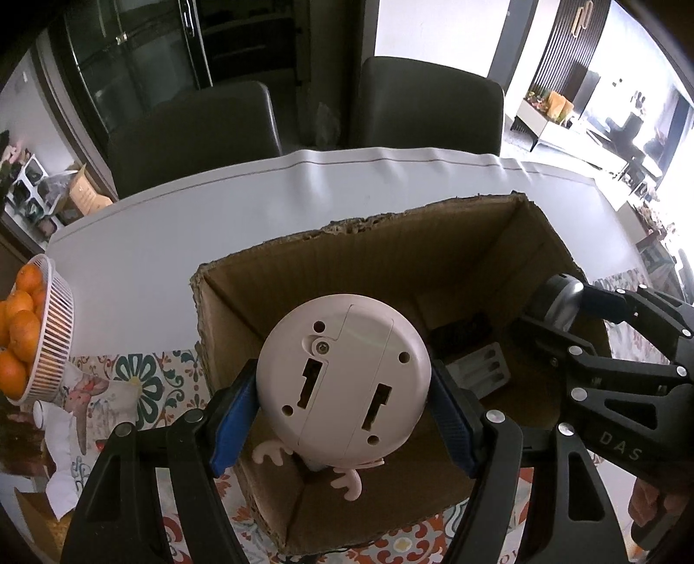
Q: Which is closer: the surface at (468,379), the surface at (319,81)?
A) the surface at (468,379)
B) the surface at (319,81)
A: A
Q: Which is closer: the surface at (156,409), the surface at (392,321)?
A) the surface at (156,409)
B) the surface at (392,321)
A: B
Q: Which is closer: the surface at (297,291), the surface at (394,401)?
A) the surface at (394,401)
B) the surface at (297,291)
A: A
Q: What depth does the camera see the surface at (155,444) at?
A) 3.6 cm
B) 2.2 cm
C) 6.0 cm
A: C
